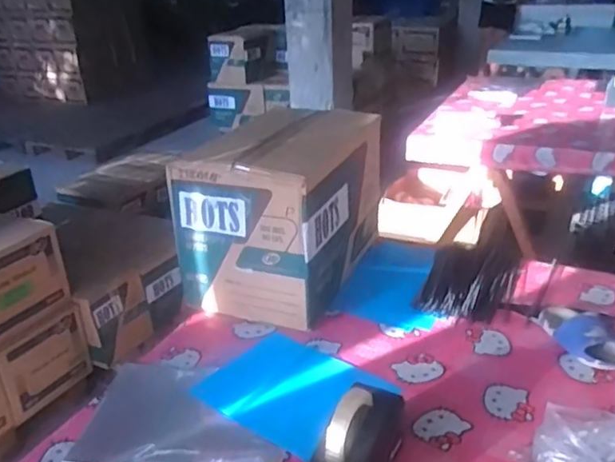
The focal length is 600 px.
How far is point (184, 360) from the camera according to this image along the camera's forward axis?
1.074 metres

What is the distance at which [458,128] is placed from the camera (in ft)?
8.573

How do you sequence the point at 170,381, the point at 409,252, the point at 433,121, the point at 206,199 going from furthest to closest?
1. the point at 433,121
2. the point at 409,252
3. the point at 206,199
4. the point at 170,381

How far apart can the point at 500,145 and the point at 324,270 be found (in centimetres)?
139.1

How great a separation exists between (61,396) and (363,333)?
1.628 meters

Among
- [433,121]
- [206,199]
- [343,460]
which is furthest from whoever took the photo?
[433,121]

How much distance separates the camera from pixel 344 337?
43.93 inches

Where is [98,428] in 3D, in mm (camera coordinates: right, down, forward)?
(-324, 307, 921)

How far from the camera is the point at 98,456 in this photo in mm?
882

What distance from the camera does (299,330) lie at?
3.762 feet

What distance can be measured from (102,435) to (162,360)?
0.191 m

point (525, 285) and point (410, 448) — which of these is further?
point (525, 285)

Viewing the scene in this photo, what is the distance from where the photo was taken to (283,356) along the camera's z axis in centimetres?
109.2

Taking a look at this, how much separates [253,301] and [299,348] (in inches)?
5.22

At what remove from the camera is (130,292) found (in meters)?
2.489

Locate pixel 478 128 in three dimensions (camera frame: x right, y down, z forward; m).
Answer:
(0.715, -0.428, 2.567)

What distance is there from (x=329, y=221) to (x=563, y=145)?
56.49 inches

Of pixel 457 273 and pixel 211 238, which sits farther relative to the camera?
pixel 457 273

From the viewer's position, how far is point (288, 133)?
1270 mm

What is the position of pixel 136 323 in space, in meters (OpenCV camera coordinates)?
(-0.712, 0.385, 2.498)

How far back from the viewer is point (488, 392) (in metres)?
0.965

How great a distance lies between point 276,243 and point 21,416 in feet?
5.163

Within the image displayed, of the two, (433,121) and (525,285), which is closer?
(525,285)
